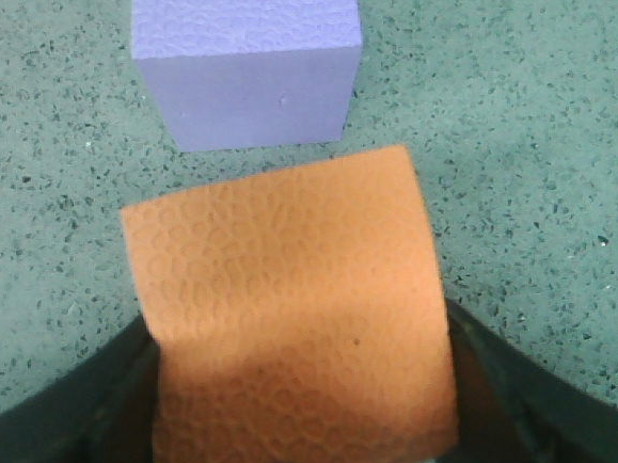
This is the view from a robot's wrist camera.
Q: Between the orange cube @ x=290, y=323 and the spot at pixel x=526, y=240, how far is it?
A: 120 millimeters
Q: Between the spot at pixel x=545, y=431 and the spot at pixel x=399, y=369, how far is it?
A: 28 millimeters
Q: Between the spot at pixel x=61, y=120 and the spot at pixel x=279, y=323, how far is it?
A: 142 millimeters
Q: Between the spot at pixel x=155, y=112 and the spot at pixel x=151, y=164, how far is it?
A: 21 millimeters
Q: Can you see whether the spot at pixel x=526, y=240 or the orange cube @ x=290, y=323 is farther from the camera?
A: the spot at pixel x=526, y=240
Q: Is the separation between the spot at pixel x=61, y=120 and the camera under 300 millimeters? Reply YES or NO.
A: YES
